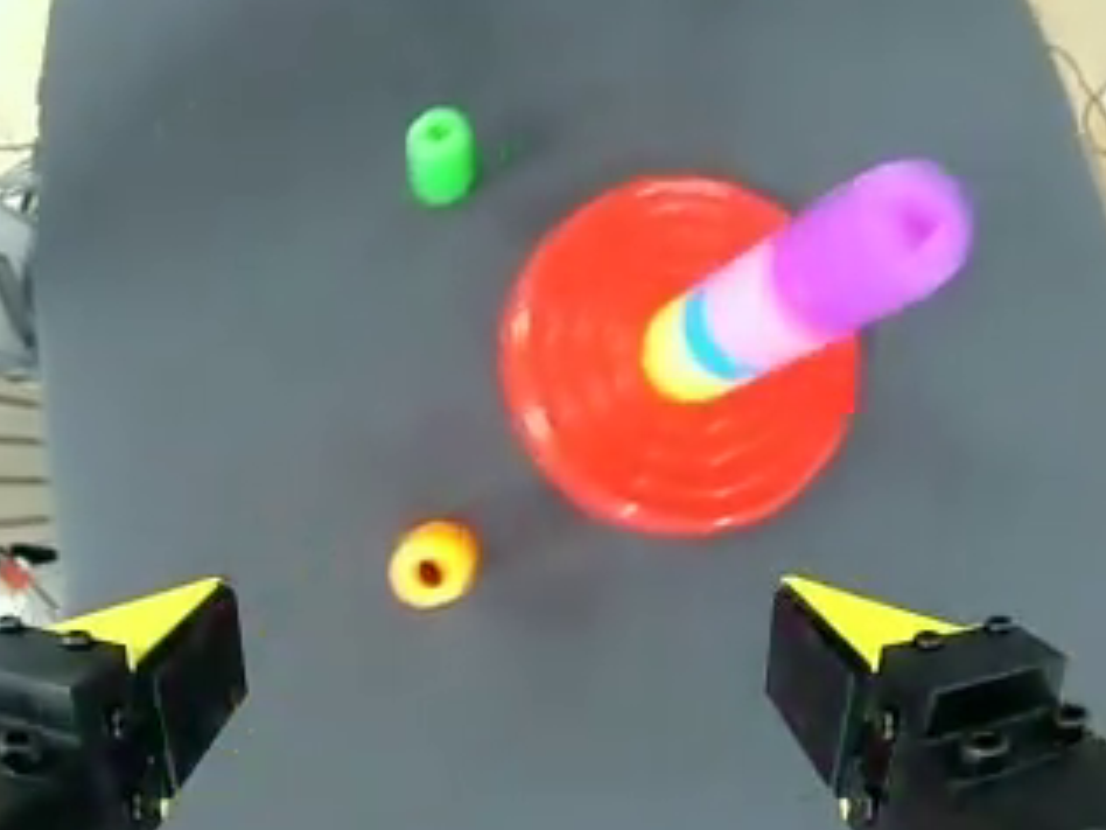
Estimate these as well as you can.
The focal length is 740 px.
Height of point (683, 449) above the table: 0.9 inches
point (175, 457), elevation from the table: 0.0 inches
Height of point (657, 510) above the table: 0.9 inches
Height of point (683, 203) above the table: 0.8 inches
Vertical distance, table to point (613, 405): 0.9 inches
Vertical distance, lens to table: 13.5 inches
